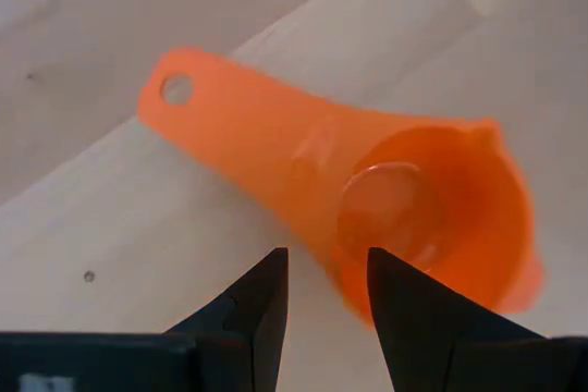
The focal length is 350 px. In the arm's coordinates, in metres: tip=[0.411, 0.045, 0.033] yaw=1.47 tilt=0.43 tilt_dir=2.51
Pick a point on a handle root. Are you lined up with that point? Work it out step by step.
Handle root: pixel (317, 218)
Spot straight below the gripper: (326, 262)
Offset right in the picture ≈ -0.003 m
Offset up in the picture ≈ 0.014 m
Picture right, in the arm's axes = (cos(yaw), sin(yaw)) = (cos(1.47), sin(1.47)) = (0.101, 0.995)
Picture up, in the arm's axes = (-sin(yaw), cos(yaw)) = (-0.995, 0.101)
Move = offset right × picture right + offset up × picture up = -0.003 × (0.101, 0.995) + 0.014 × (-0.995, 0.101) = (-0.014, -0.002) m
New position = tip + move = (0.411, 0.045) + (-0.014, -0.002) = (0.397, 0.043) m
Distance to move = √((-0.014)² + (-0.002)²) = 0.014 m
Lined up (within 0.02 m)? 0.014 < 0.02, so yes
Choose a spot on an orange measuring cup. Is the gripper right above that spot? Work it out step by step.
Orange measuring cup: pixel (411, 207)
Spot straight below the gripper: (326, 262)
Offset right in the picture ≈ 0.040 m
Offset up in the picture ≈ 0.017 m
Picture right, in the arm's axes = (cos(yaw), sin(yaw)) = (cos(1.47), sin(1.47)) = (0.101, 0.995)
Picture up, in the arm's axes = (-sin(yaw), cos(yaw)) = (-0.995, 0.101)
Move = offset right × picture right + offset up × picture up = 0.040 × (0.101, 0.995) + 0.017 × (-0.995, 0.101) = (-0.013, 0.042) m
New position = tip + move = (0.411, 0.045) + (-0.013, 0.042) = (0.398, 0.087) m
Distance to move = √((-0.013)² + 0.042²) = 0.044 m
Lined up (within 0.02 m)? 0.044 ≥ 0.02, so no
